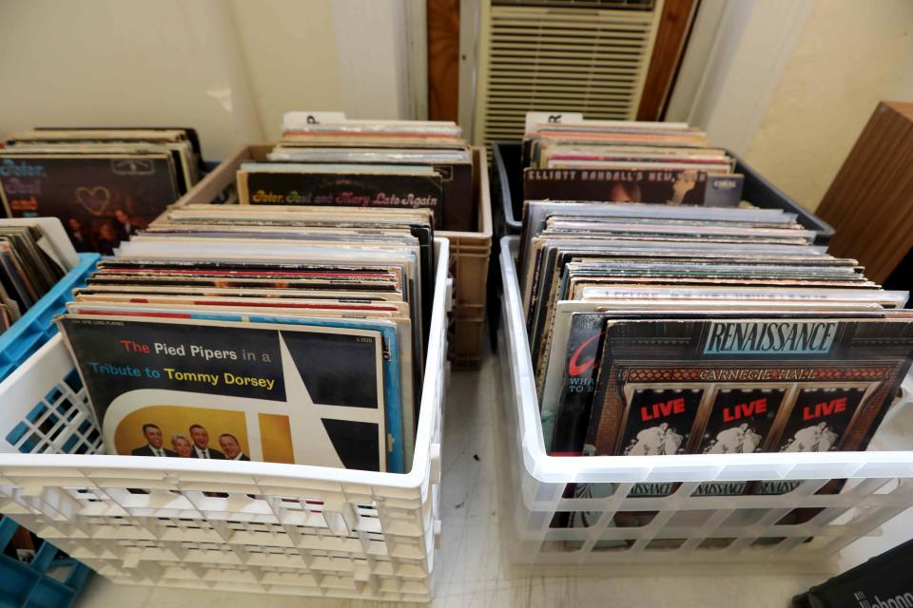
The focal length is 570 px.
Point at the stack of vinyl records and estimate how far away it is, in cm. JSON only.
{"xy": [260, 336], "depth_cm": 51.1}
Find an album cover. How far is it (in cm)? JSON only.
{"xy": [237, 389], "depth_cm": 53.8}
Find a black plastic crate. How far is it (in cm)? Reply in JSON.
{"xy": [514, 193], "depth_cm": 86.1}
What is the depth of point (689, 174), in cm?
72.8
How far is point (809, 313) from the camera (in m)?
0.507
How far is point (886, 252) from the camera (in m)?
0.731
